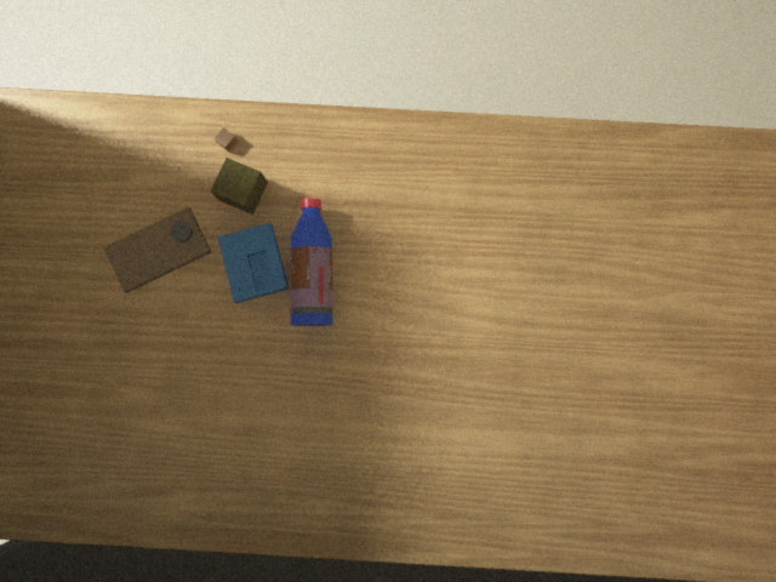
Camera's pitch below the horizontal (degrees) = 84 degrees
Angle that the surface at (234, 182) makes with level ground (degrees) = 0 degrees
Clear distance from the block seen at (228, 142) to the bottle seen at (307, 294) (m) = 0.140 metres
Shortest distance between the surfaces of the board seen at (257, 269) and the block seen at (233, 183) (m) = 0.022 metres
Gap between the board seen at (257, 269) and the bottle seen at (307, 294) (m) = 0.008 metres
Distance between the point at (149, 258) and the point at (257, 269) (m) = 0.157 metres
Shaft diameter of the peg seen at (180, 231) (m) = 0.029 metres
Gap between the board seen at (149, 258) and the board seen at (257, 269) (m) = 0.018 metres
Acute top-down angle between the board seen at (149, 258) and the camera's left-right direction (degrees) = 26 degrees
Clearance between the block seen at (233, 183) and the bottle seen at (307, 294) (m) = 0.063 metres
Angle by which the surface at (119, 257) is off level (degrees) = 0 degrees
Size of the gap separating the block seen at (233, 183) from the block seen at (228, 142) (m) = 0.027 metres
